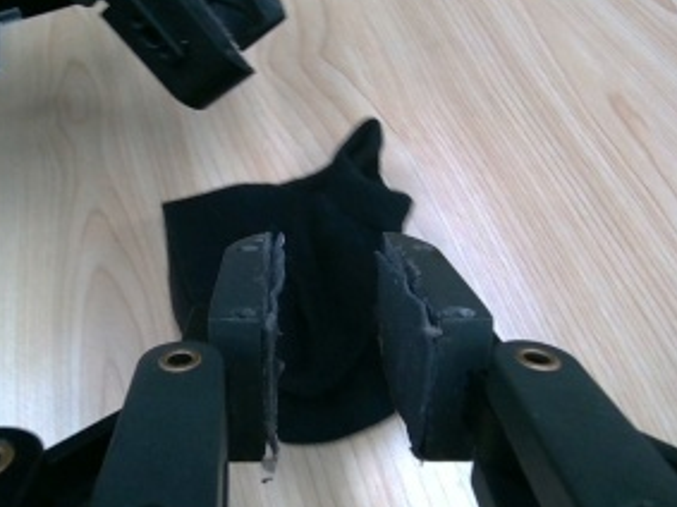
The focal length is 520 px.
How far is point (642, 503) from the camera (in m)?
0.05
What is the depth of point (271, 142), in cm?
22.5
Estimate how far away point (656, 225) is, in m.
0.19
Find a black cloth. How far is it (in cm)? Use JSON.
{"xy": [331, 209], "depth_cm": 19.4}
